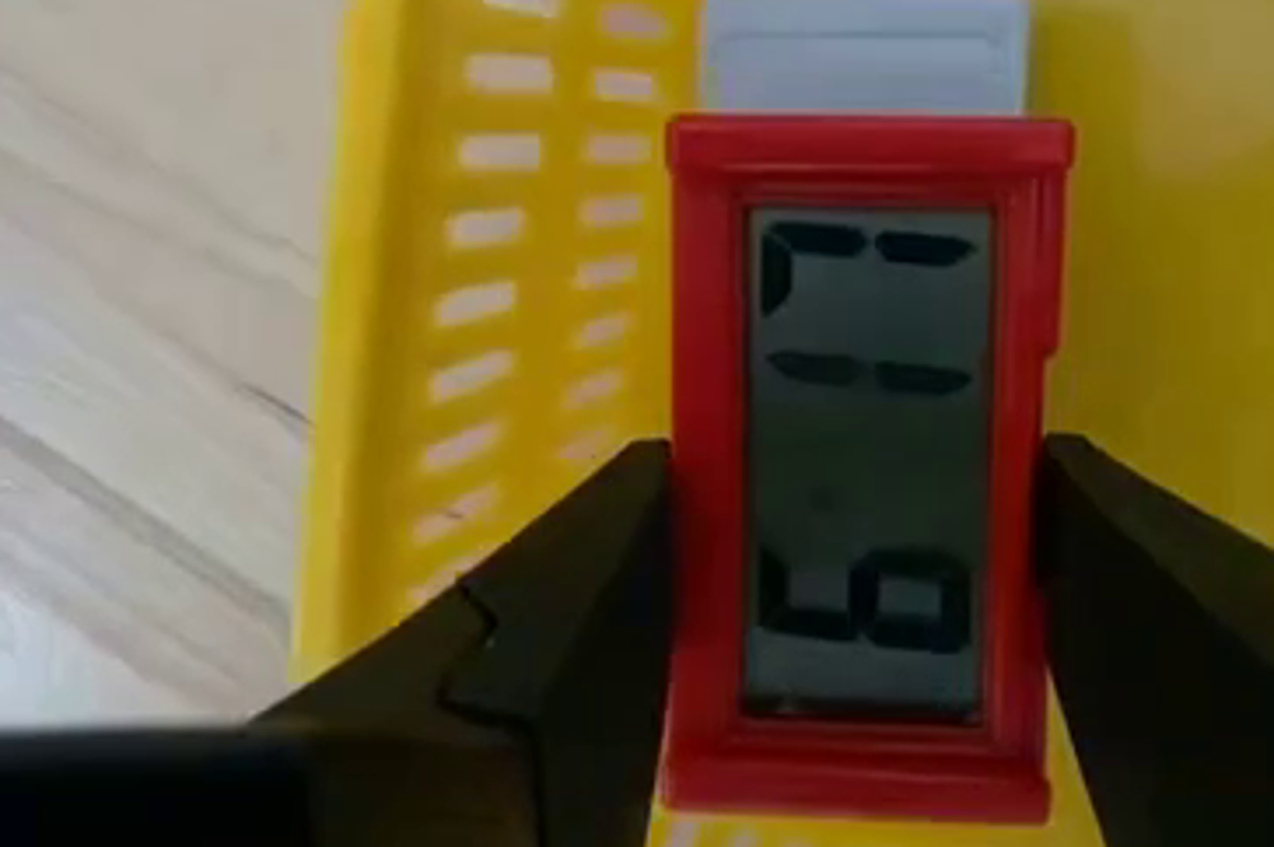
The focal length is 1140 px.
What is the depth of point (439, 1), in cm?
8.9
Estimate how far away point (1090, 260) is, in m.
0.132
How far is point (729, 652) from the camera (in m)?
0.101
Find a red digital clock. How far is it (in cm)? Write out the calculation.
Pixel: (869, 232)
Opposite edges: (867, 813), (871, 116)
Size in pixels = sqrt((871 - 867)^2 + (813 - 116)^2) = 697 px
Actual size ≈ 6.0 cm
Depth = focal length * actual size / size in pixels = 1140 * 6.0 / 697 = 9.8 cm
